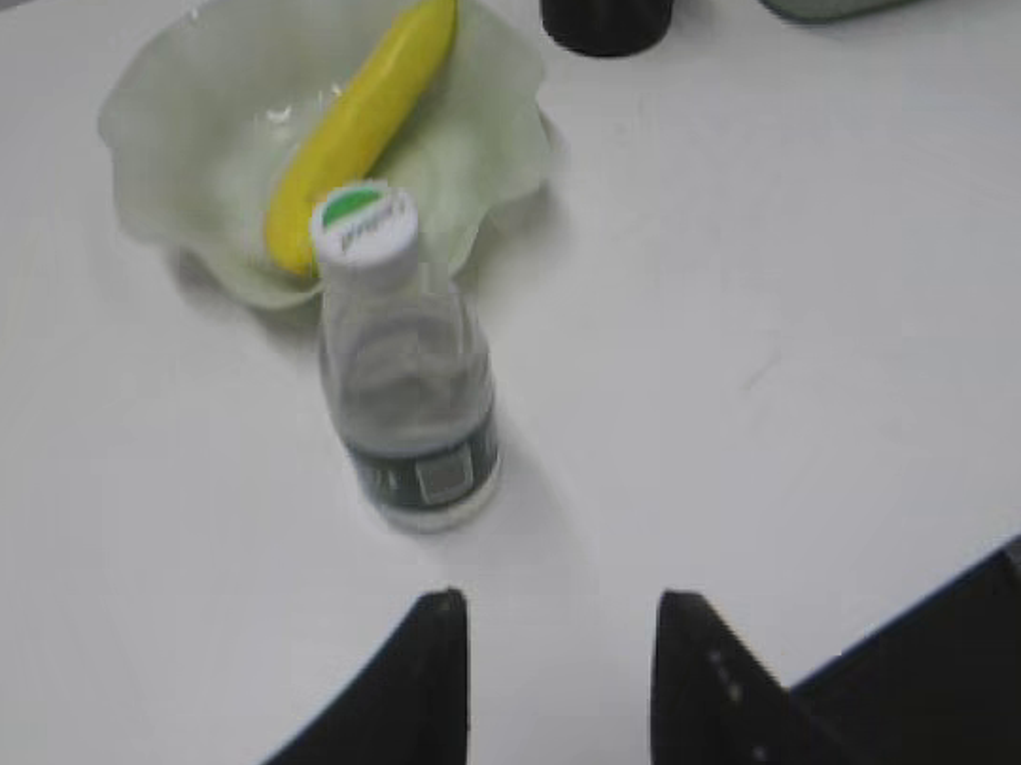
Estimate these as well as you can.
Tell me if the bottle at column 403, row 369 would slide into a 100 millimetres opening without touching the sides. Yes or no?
Yes.
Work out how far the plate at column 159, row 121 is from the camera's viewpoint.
Around 449 millimetres.
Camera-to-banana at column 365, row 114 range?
Around 453 millimetres.
